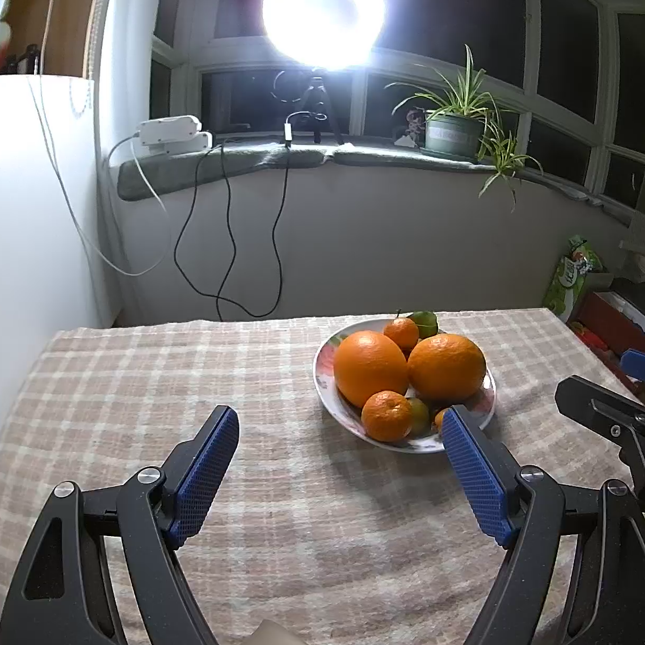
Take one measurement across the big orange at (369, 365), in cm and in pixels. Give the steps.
True size ≈ 6.2 cm
Edges: (334, 377), (403, 355)
Size in the image = √((403 - 334)² + (377 - 355)²) = 72 px
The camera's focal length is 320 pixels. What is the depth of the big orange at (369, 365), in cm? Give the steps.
Distance from the camera = focal length · true size / size in the image = 320 · 6.2 / 72 = 27.6 cm
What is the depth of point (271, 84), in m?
1.048
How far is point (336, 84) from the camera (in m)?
1.079
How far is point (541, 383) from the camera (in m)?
0.341
